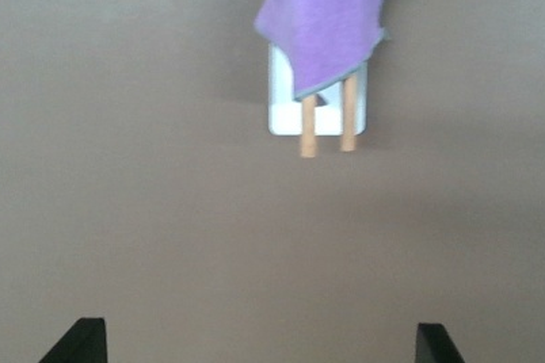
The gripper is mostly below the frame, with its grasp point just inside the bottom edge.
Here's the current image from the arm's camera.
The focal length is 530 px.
The gripper is lined up with the lavender cloth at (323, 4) once it moves 0.033 metres right and 0.163 metres up.
To be level with the lavender cloth, the gripper must still advance 0.302 metres.
